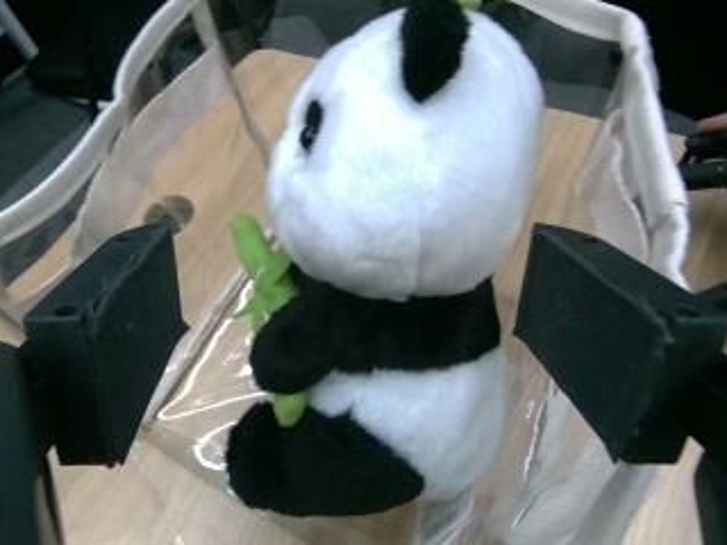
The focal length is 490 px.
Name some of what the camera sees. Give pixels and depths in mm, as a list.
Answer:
- panda [396,248]: 161 mm
- bag [644,146]: 165 mm
- green leaf sprig [264,282]: 242 mm

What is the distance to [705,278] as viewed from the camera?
1.112 ft

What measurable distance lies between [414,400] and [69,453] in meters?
0.127

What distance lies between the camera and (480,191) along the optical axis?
159 millimetres

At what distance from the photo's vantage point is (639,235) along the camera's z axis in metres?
0.166

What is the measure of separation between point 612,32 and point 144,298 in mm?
177

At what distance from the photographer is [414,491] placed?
0.642 ft

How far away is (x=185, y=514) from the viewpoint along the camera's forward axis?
0.288 m

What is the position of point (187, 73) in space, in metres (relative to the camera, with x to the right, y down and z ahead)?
(-0.091, -0.102, 0.245)

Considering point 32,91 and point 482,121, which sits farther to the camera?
point 32,91

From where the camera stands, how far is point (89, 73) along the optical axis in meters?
0.921

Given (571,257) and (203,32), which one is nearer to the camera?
(571,257)

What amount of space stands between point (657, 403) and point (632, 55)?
0.441 feet

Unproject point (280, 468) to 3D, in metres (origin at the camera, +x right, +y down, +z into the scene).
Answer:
(-0.035, 0.082, 0.203)

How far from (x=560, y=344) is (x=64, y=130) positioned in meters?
1.842

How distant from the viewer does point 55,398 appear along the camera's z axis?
7.0cm

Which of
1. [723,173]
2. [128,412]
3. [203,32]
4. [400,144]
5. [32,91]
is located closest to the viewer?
[128,412]

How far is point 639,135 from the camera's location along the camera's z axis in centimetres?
16.7
